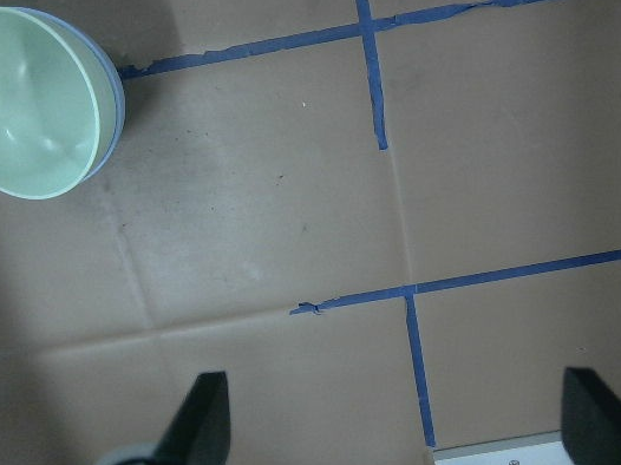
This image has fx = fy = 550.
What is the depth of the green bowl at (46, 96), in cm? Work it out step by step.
Actual size ≈ 13.3 cm
Edges: (47, 14), (47, 197)
Size in pixels = 197 - 14 = 183 px
Distance = focal length × actual size / size in pixels = 550 × 13.3 / 183 = 40.0 cm
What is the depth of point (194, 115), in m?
0.45
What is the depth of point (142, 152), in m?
0.46
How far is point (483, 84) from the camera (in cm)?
44.8
